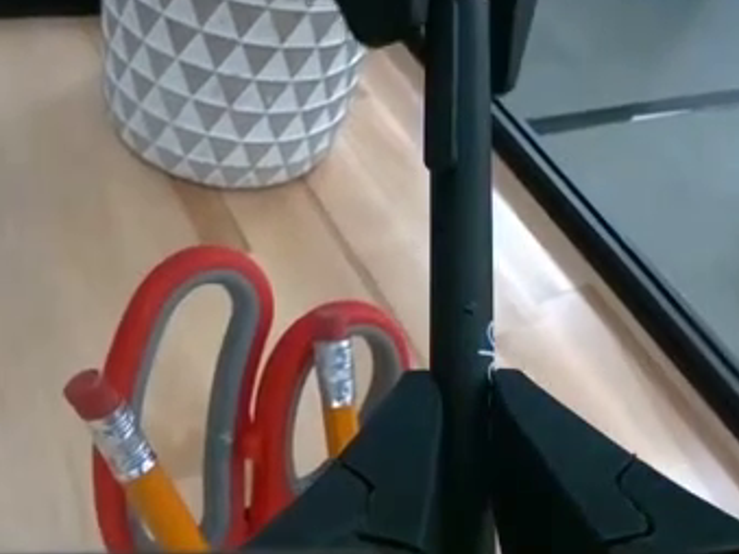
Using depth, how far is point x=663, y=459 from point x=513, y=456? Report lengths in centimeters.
29.0 cm.
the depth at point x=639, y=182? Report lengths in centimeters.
186.7 cm.
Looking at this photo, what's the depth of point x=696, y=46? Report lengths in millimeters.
2432 mm.
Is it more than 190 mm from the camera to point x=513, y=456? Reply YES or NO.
NO.
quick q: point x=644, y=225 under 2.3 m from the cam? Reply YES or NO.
YES.
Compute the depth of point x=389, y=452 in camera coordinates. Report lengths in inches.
3.0 in.
